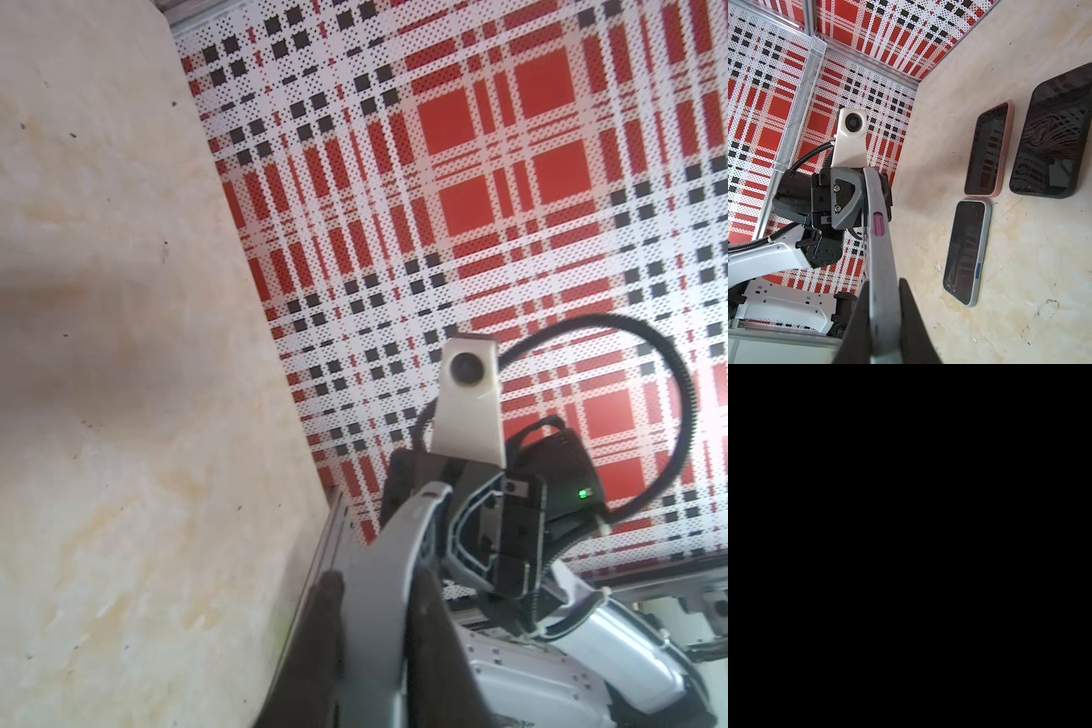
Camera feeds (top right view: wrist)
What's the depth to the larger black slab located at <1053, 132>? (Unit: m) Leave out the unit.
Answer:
0.246
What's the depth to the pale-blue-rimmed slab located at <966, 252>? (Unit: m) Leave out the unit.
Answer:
0.326
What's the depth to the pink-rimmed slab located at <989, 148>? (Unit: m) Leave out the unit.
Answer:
0.341
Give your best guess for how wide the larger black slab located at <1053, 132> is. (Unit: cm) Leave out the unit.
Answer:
7.6
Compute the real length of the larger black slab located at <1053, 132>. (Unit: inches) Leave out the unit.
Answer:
5.9
